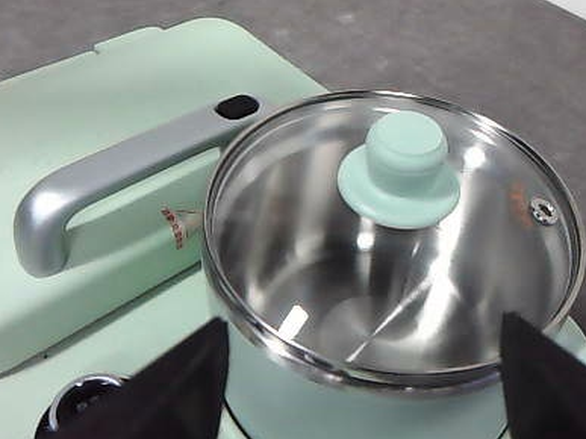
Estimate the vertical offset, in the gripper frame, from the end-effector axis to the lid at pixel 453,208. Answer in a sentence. The up/down move of the end effector in its own frame that lines it up with the lid at pixel 453,208 is 3.8 centimeters down.
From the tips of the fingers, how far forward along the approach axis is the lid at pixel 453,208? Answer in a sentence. The forward distance from the fingertips along the approach axis to the lid at pixel 453,208 is 14.3 centimeters.
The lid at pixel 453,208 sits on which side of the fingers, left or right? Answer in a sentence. Relative to the end effector, the lid at pixel 453,208 falls on the right.
